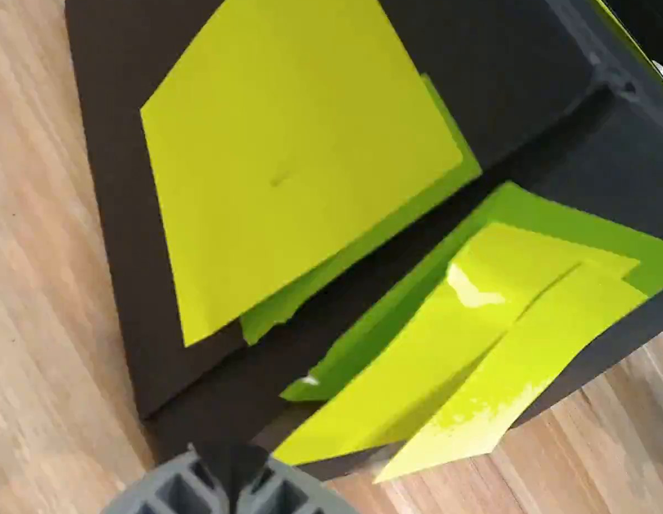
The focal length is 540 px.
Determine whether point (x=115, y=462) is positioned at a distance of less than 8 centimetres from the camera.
No
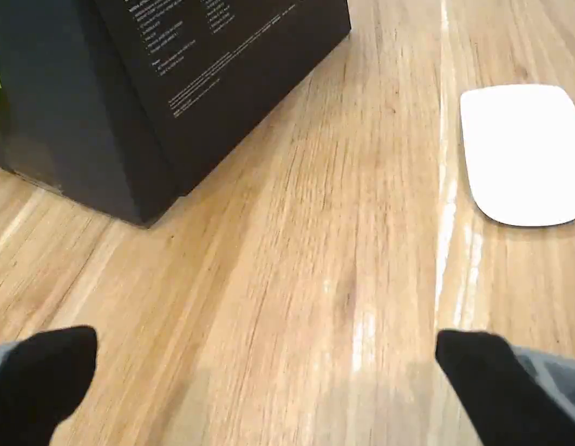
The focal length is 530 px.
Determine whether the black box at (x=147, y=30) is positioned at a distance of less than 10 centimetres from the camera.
No
